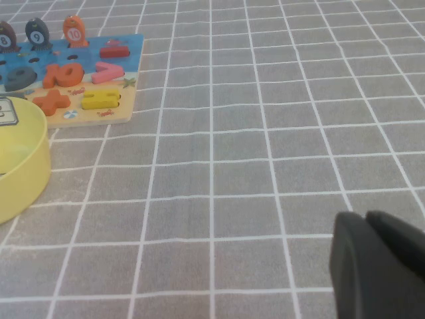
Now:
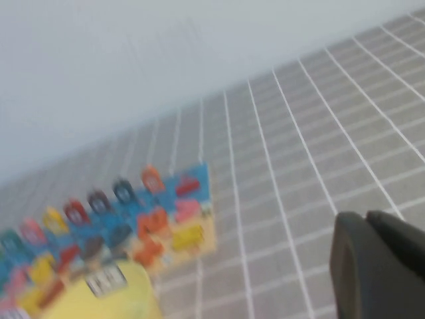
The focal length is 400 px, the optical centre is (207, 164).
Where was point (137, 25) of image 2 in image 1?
out of view
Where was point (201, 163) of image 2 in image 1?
[136, 35]
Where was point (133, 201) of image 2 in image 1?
[46, 48]
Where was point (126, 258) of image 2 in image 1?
[24, 99]
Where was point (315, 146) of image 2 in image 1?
[262, 52]
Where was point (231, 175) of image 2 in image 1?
[167, 55]
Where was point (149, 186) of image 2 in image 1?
[70, 39]
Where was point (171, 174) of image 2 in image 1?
[99, 35]
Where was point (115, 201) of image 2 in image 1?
[24, 41]
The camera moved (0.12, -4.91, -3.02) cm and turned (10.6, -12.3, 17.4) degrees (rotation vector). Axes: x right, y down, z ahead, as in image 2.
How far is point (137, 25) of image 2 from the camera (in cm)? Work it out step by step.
Same point in image 1: out of view, so can't triangulate
Estimated depth ≈ 69.1 cm
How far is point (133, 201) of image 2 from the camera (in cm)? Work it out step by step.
Same point in image 1: (46, 48)
Lens distortion: small
Corrected for the turn = (46, 48) rotated by (-10.6, 12.3, -17.4) degrees = (127, 165)
Disparity in y = 165 - 201 = -36 px
Pixels from centre = 165 - 164 = 1 px
Depth = (focal length · move down - pixels from centre · move ahead) / disparity = (400 · (-4.91) - 1 · (-3.02)) / (-36) = (-1964 - (-3.02)) / (-36) = -1960.98 / (-36) = 54.5 cm
